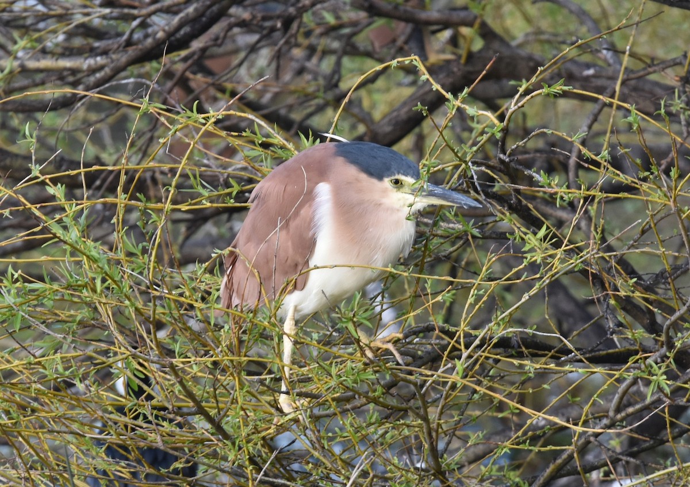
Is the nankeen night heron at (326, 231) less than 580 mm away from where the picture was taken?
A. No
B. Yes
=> A
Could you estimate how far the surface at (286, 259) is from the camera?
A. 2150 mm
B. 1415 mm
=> B
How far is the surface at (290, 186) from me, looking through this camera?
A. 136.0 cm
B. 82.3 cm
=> A
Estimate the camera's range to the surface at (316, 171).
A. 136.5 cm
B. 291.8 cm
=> A
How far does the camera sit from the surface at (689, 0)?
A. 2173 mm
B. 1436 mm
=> B
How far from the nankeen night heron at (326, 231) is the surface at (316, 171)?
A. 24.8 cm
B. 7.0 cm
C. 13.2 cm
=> B
